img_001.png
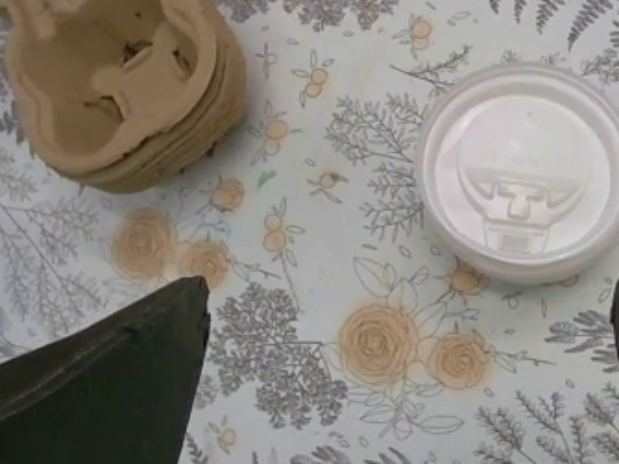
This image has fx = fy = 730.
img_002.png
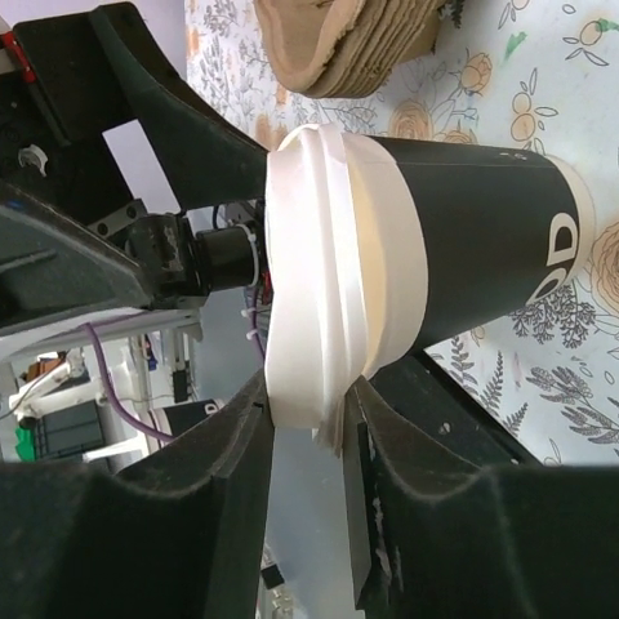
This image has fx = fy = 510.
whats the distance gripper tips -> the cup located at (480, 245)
Close to 6.9 centimetres.
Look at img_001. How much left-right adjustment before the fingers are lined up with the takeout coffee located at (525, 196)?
About 4.7 centimetres to the right.
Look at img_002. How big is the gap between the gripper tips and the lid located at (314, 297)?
Approximately 3.5 centimetres.
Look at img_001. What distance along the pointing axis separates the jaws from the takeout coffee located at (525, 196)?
12.1 centimetres along the approach axis.
